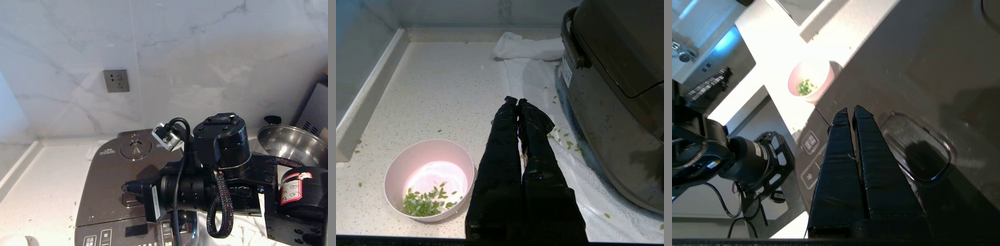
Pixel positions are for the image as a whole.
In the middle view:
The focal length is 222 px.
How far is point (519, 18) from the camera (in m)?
0.611
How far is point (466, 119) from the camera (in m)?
0.427
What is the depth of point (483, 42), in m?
0.626
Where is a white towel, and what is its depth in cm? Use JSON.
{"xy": [534, 78], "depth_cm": 50.6}
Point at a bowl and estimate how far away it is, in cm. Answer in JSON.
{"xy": [425, 160], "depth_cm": 34.6}
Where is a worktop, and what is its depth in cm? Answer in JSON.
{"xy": [439, 88], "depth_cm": 48.7}
